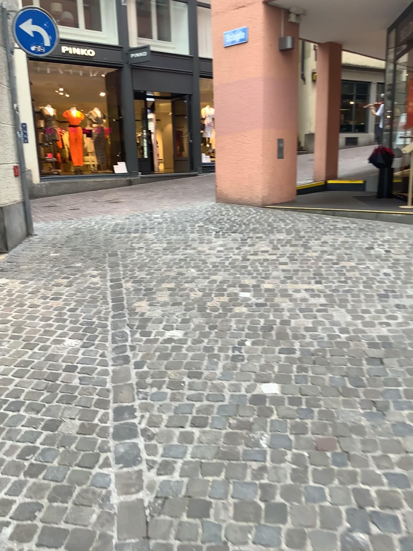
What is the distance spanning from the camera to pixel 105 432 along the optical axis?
2.22 m

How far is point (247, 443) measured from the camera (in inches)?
82.5

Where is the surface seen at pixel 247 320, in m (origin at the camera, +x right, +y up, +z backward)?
(0.30, -0.37, -3.33)

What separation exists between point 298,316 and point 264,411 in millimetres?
1163

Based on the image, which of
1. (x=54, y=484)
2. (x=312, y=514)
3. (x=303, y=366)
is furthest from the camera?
(x=303, y=366)

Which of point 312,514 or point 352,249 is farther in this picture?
point 352,249

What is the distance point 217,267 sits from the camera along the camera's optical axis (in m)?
4.47

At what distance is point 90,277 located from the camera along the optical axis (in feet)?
14.2

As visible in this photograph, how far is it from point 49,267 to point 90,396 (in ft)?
7.93

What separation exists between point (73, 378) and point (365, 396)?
1630 millimetres

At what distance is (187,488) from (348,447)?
733mm

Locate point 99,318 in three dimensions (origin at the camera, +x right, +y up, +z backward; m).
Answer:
(-0.81, -0.37, -3.47)

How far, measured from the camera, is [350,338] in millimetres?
2986

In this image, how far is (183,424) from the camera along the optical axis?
89.2 inches

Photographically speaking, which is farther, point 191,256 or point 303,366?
point 191,256

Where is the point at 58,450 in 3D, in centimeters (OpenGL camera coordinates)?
(-68, -83, -210)

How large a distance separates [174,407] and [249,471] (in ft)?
1.96

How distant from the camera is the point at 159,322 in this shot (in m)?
3.37

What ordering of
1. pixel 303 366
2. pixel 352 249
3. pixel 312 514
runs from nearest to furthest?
1. pixel 312 514
2. pixel 303 366
3. pixel 352 249

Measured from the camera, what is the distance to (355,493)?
1793 millimetres

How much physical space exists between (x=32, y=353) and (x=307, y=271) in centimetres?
248

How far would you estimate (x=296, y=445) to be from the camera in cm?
206
